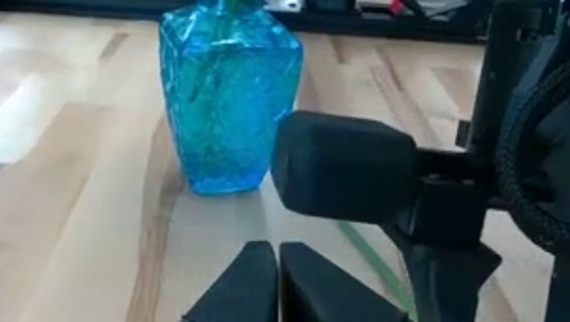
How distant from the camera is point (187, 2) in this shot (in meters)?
0.66

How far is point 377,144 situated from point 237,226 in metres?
0.15

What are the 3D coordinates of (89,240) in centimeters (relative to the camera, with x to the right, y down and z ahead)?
(-9.9, 4.0, 29.8)

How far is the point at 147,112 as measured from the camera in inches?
17.24

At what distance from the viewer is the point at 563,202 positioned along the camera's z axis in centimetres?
17.4

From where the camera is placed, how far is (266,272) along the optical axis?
91 millimetres

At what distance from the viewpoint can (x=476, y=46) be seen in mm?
668

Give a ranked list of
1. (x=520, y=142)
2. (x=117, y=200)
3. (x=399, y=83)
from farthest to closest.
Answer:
(x=399, y=83) → (x=117, y=200) → (x=520, y=142)

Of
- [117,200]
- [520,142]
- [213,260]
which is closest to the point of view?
[520,142]

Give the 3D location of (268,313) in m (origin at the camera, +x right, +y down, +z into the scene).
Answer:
(-0.002, 0.019, 0.076)

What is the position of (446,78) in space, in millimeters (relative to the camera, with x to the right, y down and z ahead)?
(144, -75, 569)

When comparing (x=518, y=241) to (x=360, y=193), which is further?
(x=518, y=241)

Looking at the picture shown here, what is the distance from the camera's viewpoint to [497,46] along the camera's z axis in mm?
202

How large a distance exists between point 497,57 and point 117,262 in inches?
7.44

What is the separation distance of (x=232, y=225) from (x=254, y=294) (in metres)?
0.24

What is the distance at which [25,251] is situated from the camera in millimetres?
284

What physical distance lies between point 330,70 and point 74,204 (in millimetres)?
297

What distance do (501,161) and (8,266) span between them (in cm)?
21.7

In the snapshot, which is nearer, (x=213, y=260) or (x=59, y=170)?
(x=213, y=260)

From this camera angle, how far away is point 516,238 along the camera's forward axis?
0.35m

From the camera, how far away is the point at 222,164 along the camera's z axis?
325 millimetres
